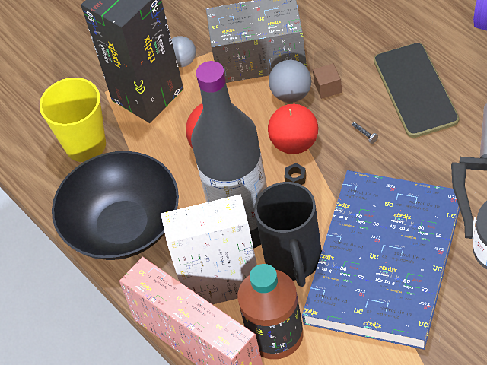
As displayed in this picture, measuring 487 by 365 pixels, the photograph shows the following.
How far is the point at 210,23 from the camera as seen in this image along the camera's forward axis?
5.692ft

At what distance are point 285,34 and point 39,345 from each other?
0.975 metres

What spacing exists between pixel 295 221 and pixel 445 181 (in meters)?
0.201

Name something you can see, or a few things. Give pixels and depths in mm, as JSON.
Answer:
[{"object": "ball", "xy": [290, 80], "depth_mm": 1697}]

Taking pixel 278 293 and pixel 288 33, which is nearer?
pixel 278 293

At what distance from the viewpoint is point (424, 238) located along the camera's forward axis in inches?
61.68

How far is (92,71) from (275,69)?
274 millimetres

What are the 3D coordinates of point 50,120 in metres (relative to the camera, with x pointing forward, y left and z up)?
(1.650, 0.244, 0.079)

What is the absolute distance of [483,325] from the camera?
1517 millimetres

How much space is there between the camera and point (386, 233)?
1578 millimetres

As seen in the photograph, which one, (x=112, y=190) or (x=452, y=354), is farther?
(x=112, y=190)

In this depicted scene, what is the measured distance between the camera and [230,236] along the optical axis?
4.809 feet

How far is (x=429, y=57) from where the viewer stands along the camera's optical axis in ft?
5.737

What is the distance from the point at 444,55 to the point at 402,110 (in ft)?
0.371

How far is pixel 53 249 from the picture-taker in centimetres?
254.4

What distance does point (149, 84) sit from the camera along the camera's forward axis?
66.99 inches

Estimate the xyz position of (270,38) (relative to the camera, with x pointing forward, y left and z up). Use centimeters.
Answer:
(171.1, -3.5, 18.9)

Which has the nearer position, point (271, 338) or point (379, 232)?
point (271, 338)
